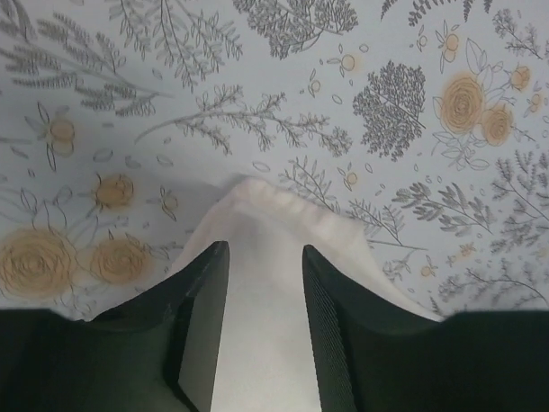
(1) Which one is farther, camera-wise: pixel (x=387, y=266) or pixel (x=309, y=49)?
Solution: pixel (x=387, y=266)
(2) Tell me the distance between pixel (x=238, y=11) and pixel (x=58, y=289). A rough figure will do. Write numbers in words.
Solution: eighteen centimetres
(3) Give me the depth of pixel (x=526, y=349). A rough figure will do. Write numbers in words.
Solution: three centimetres
